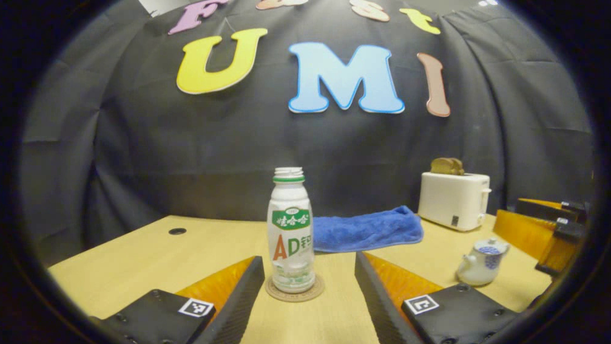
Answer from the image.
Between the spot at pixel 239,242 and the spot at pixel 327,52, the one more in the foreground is the spot at pixel 239,242.
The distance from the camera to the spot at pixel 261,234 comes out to 525 mm.
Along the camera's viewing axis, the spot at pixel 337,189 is 614 mm out.
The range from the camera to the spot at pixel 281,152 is 586 mm.
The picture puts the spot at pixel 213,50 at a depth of 519 mm.
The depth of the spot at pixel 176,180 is 579 mm.
